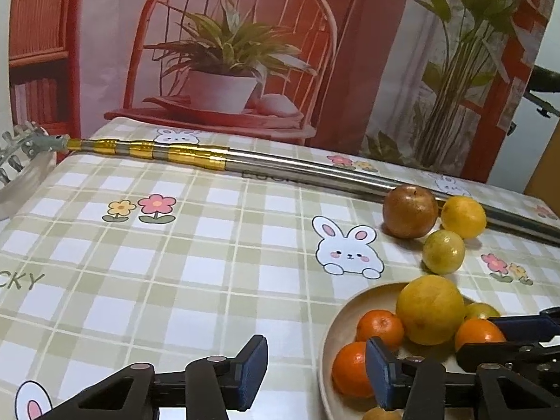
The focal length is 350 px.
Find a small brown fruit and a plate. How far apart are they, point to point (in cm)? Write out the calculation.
Small brown fruit: pixel (410, 207), depth ≈ 36.4 cm
Plate: pixel (345, 411), depth ≈ 20.9 cm
Gap in the image plane ≈ 17.5 cm
Depth gap = 36.4 - 20.9 = 15.5 cm
Total distance = √(gap in the image plane² + depth gap²) = √(17.5² + 15.5²) = 23.4 cm
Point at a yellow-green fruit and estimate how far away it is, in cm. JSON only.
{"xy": [443, 252], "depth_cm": 33.8}
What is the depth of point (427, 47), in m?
0.62
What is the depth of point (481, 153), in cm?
80.7
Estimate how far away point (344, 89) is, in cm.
67.6
